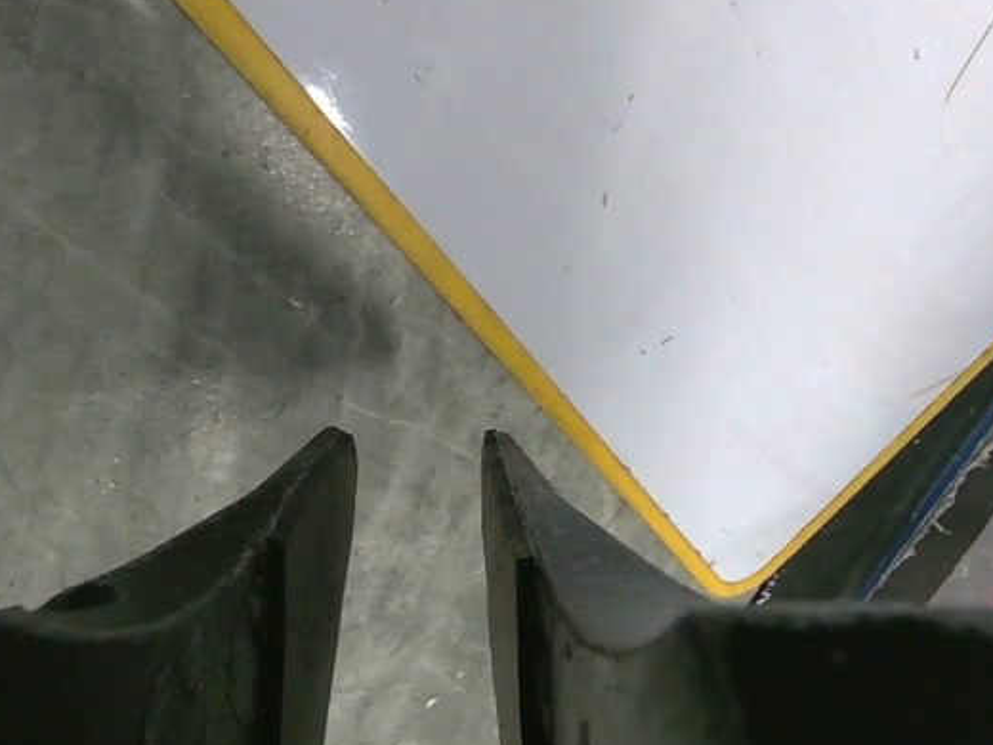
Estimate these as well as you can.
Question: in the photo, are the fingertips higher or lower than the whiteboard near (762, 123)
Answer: lower

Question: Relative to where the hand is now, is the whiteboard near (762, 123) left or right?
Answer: right

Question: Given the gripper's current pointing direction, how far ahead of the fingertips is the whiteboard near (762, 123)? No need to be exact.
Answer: 7 cm

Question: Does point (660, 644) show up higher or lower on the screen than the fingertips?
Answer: lower

